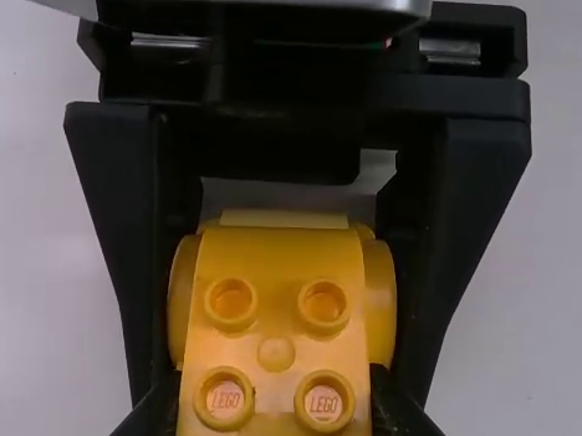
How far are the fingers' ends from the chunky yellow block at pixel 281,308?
It measures 1.9 centimetres.
